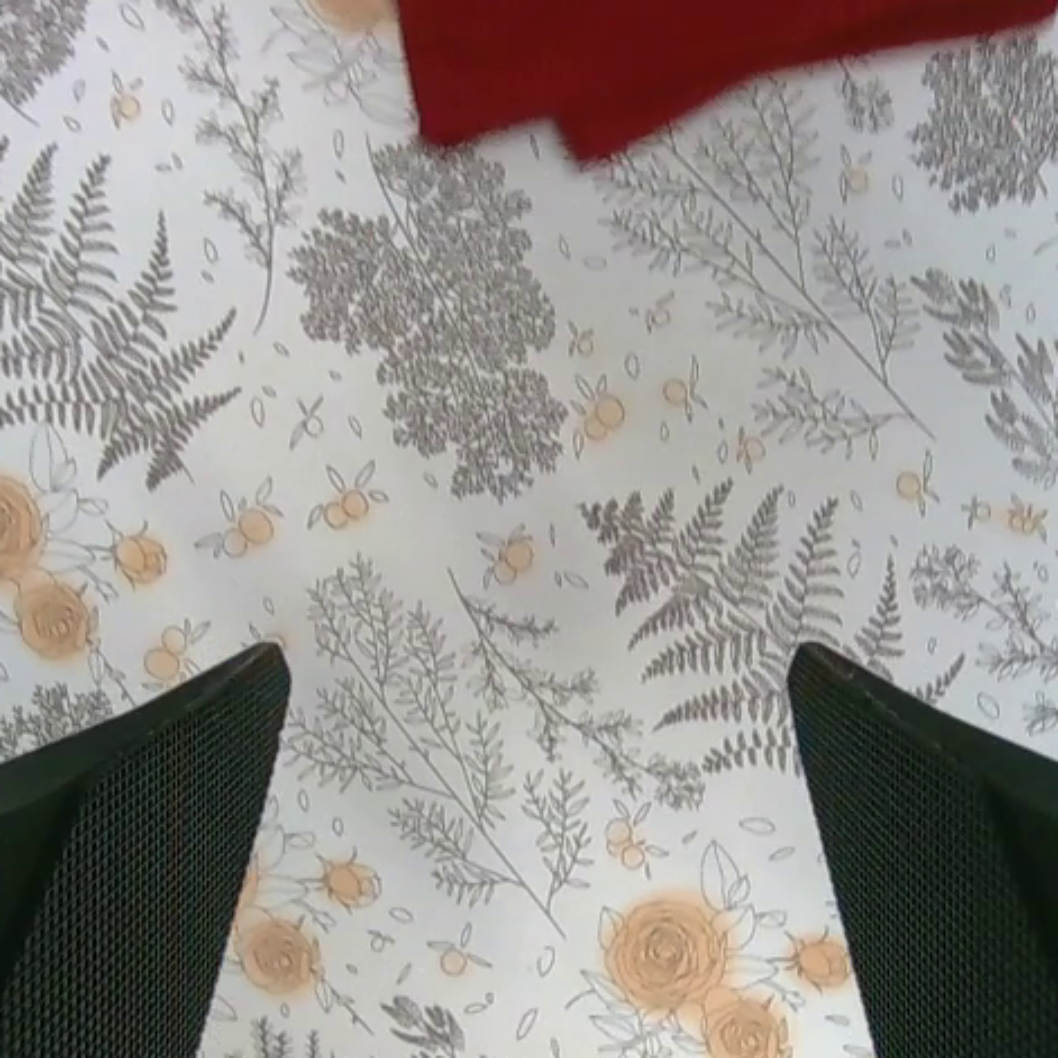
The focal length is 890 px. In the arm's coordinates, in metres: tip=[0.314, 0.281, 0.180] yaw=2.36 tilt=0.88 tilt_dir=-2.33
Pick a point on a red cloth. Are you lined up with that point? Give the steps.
Red cloth: at (612, 68)
Where the gripper would land if lowered straight down: (553, 606)
Gap right in the picture ≈ 0.021 m
Gap up in the picture ≈ 0.188 m
Picture right, in the arm's axes = (cos(yaw), sin(yaw)) = (cos(2.36), sin(2.36)) = (-0.710, 0.704)
Picture up, in the arm's axes = (-sin(yaw), cos(yaw)) = (-0.704, -0.710)
Move = gap right * picture right + gap up * picture up = 0.021 * (-0.710, 0.704) + 0.188 * (-0.704, -0.710) = (-0.147, -0.119) m
New position = tip + move = (0.314, 0.281) + (-0.147, -0.119) = (0.167, 0.162) m
Length of the move = sqrt((-0.147)^2 + (-0.119)^2) = 0.189 m
Lined up (within 0.02 m)? 0.189 >= 0.02, so no
